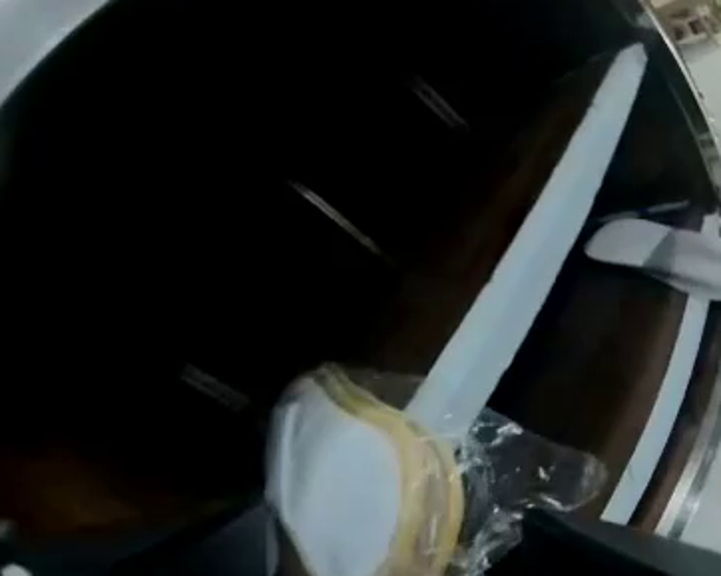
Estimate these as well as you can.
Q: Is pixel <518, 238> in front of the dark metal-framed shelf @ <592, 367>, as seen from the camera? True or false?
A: True
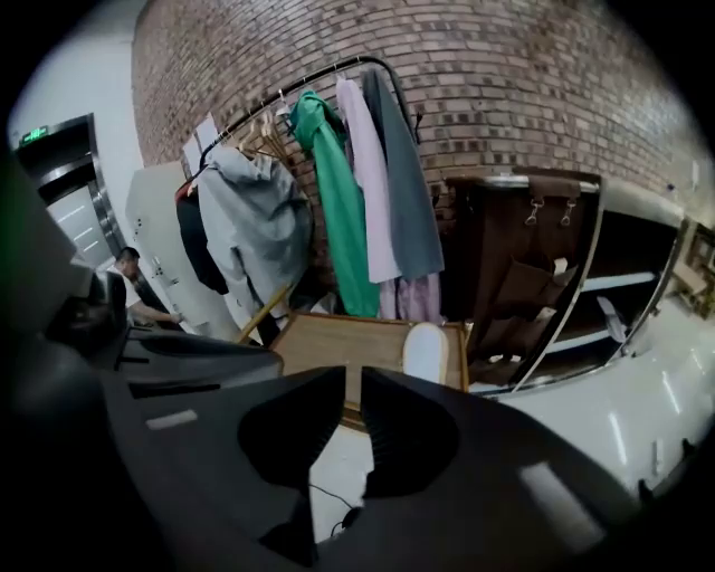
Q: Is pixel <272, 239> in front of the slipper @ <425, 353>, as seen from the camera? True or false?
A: False
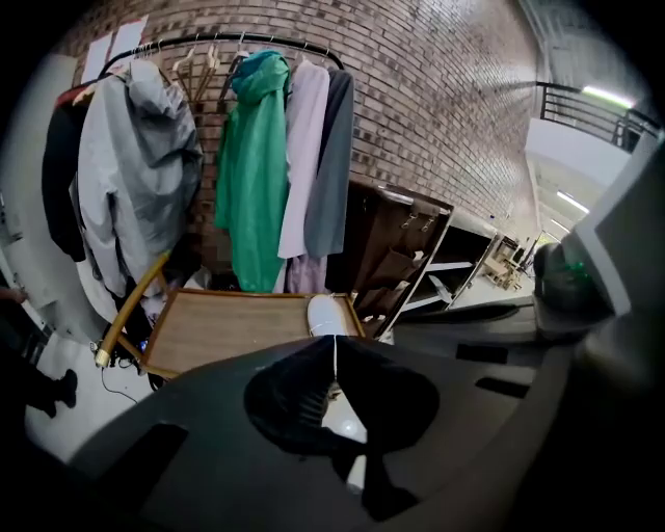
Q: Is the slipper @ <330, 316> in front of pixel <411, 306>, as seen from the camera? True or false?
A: True
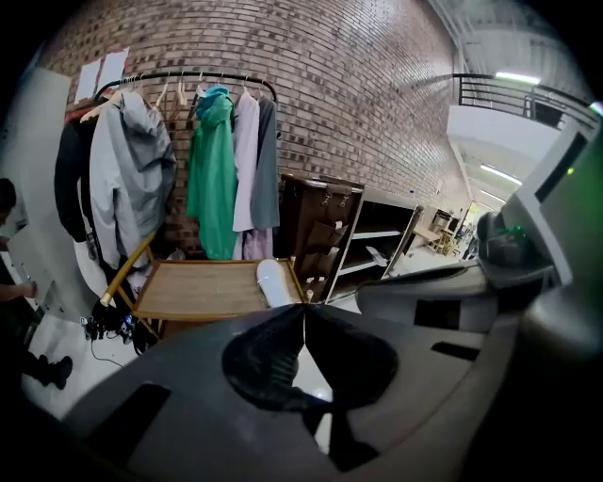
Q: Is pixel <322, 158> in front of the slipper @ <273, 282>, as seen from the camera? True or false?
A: False
